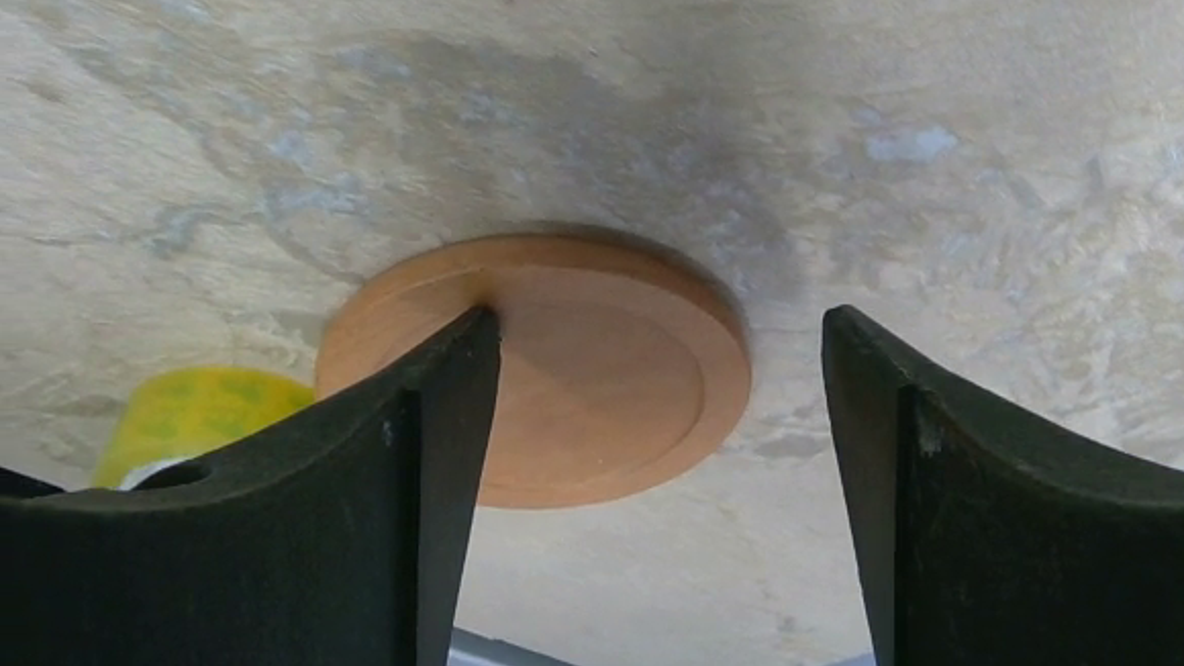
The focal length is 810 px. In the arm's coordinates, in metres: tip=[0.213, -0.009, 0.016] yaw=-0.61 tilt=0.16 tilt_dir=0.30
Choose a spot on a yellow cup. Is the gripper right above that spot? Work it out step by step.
Yellow cup: pixel (186, 413)
Going straight down, the gripper lands at: (657, 313)
Gap right in the image ≈ -0.096 m
Gap up in the image ≈ -0.020 m
Image right, in the arm's axes = (cos(yaw), sin(yaw)) = (cos(-0.61), sin(-0.61)) = (0.820, -0.573)
Image up, in the arm's axes = (-sin(yaw), cos(yaw)) = (0.573, 0.820)
Move = gap right * image right + gap up * image up = -0.096 * (0.820, -0.573) + (-0.020) * (0.573, 0.820) = (-0.090, 0.039) m
New position = tip + move = (0.213, -0.009) + (-0.090, 0.039) = (0.123, 0.030) m
Distance to move = sqrt((-0.090)^2 + 0.039^2) = 0.098 m
Lined up (within 0.02 m)? 0.098 >= 0.02, so no
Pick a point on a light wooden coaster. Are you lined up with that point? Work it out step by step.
Light wooden coaster: pixel (625, 368)
Going straight down, the gripper lands at: (657, 313)
Gap right in the image ≈ -0.007 m
Gap up in the image ≈ -0.017 m
Image right, in the arm's axes = (cos(yaw), sin(yaw)) = (cos(-0.61), sin(-0.61)) = (0.820, -0.573)
Image up, in the arm's axes = (-sin(yaw), cos(yaw)) = (0.573, 0.820)
Move = gap right * image right + gap up * image up = -0.007 * (0.820, -0.573) + (-0.017) * (0.573, 0.820) = (-0.015, -0.010) m
New position = tip + move = (0.213, -0.009) + (-0.015, -0.010) = (0.198, -0.019) m
Distance to move = sqrt((-0.015)^2 + (-0.010)^2) = 0.018 m
Lined up (within 0.02 m)? 0.018 < 0.02, so yes
